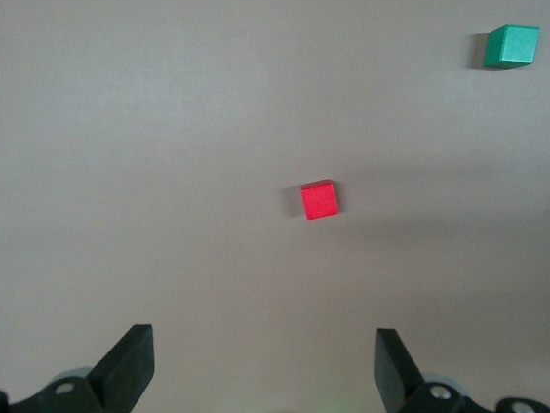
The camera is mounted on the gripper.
For a person facing the camera, which one is on their right, the green block located at 512,43 or the red block located at 319,193? Answer in JSON.
Answer:
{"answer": "the red block"}
If the photo were rotated 90 degrees counterclockwise, would the red block located at 319,193 appear above or below the green block located at 512,43? Answer in JSON.
Answer:
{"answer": "below"}
If a banner gradually covered the image from the bottom up, which of the red block located at 319,193 or the green block located at 512,43 would be hidden first? Answer in JSON.
Answer:
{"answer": "the red block"}
